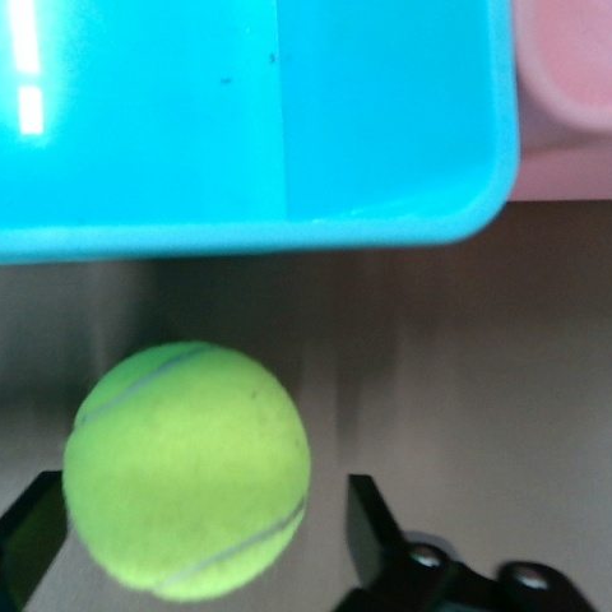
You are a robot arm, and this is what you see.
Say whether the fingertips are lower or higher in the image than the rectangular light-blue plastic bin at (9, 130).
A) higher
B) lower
B
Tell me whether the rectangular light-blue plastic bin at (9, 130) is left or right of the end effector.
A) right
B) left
B
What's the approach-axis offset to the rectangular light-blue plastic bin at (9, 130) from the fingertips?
1.5 cm
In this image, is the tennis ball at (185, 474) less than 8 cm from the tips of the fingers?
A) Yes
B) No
A
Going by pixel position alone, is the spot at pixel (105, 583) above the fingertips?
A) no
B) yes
A
